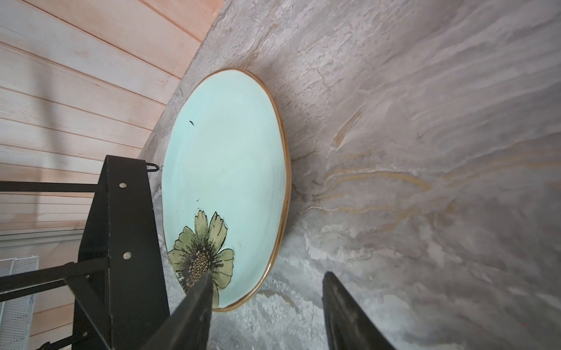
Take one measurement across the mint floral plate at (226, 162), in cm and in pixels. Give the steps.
Real size ≈ 18.3 cm
Edges: (223, 69), (229, 310)
Size in pixels = √((229 - 223)² + (310 - 69)²) = 241 px
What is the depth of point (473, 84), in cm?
8.3
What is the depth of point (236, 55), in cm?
20.7
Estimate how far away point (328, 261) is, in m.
0.119
